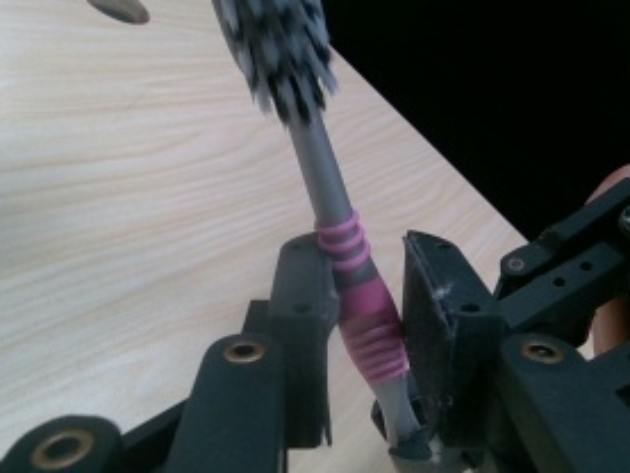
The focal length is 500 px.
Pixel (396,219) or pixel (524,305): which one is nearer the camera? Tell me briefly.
pixel (524,305)
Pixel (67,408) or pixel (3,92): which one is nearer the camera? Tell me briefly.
pixel (67,408)
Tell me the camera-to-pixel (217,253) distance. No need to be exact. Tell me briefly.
Pixel (217,253) sits about 10 in away.
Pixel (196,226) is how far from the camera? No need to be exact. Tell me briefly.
It's about 10 in away.
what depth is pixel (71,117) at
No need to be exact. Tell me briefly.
Maybe 11 in.
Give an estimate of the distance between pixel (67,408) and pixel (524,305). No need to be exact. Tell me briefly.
It's about 6 in.
